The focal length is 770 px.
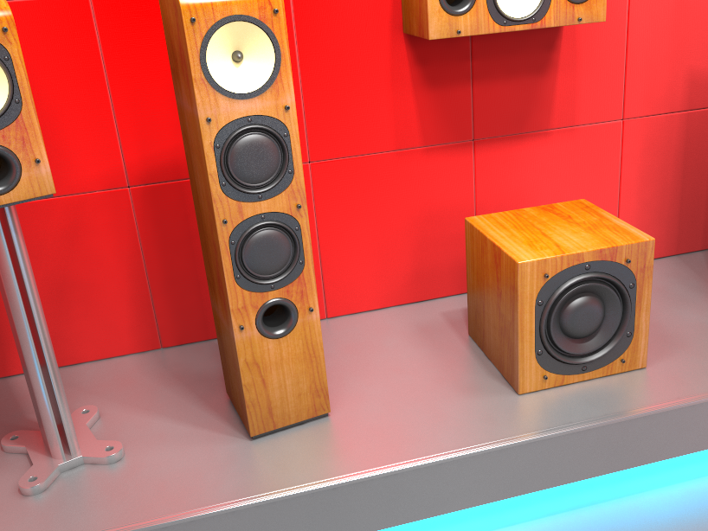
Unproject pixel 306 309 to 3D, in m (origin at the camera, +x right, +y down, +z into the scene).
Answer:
(-0.11, 0.10, 1.77)

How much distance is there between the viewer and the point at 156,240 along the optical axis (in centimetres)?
218

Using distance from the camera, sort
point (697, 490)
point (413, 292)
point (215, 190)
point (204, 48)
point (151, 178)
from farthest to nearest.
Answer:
point (413, 292) → point (151, 178) → point (697, 490) → point (215, 190) → point (204, 48)

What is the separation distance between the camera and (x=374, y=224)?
231cm

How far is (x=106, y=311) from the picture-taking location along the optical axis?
2.22 meters

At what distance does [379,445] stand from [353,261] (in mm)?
720

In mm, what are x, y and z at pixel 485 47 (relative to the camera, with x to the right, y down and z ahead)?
(380, -627, 2195)

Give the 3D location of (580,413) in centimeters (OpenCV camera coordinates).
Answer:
(54, 35, 180)

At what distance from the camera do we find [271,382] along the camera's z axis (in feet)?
5.88

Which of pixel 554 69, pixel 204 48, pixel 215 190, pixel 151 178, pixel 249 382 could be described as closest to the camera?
pixel 204 48

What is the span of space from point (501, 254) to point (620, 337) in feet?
1.22

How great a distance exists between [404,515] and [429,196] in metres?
0.98

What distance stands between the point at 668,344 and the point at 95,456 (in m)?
1.49

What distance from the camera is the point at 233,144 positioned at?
1573 mm

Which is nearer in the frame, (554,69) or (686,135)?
(554,69)

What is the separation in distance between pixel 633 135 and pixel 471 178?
554 millimetres

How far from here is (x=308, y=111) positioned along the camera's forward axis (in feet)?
7.04

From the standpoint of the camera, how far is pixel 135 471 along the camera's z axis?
1758mm

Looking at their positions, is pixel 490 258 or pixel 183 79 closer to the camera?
pixel 183 79

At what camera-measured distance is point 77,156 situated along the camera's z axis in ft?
6.73

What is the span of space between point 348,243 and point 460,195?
1.22 ft

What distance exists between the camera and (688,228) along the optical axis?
2580 mm
